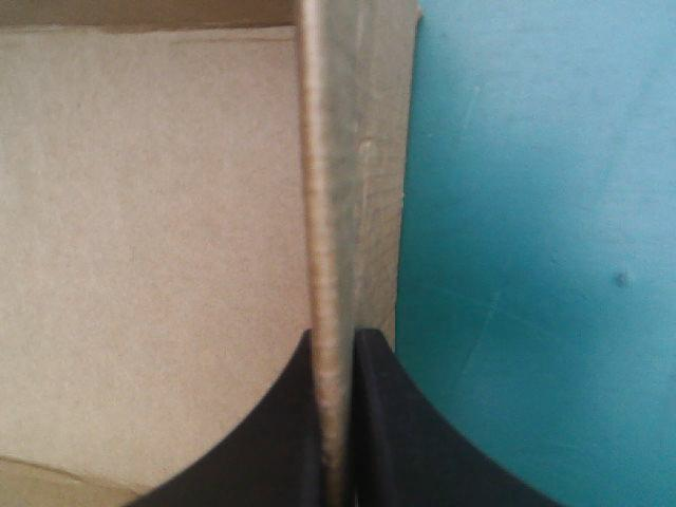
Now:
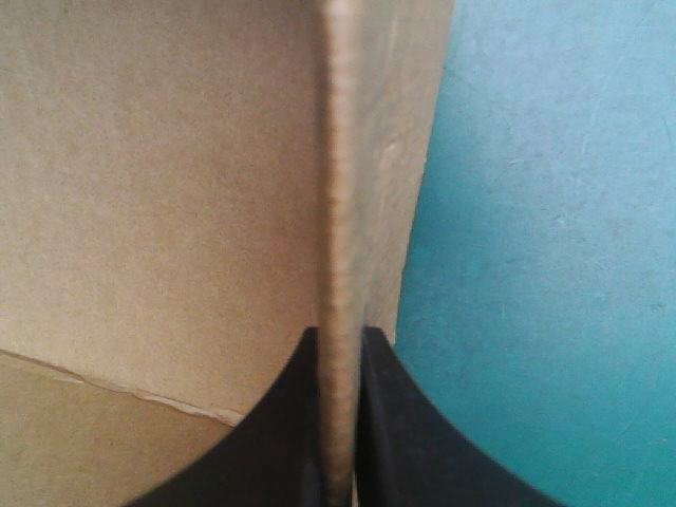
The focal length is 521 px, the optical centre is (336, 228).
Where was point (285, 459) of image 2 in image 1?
on the gripper
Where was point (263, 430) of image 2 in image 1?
on the gripper
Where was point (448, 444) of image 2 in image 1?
on the gripper
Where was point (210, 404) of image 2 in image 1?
out of view
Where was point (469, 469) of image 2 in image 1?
on the gripper
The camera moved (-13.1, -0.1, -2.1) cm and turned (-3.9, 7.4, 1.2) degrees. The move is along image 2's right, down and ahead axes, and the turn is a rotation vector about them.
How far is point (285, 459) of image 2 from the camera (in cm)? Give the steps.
In image 1: it moves with the camera, so can't triangulate
Estimated depth ≈ 6.9 cm
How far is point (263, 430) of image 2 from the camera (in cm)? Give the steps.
In image 1: it moves with the camera, so can't triangulate
Estimated depth ≈ 7.7 cm
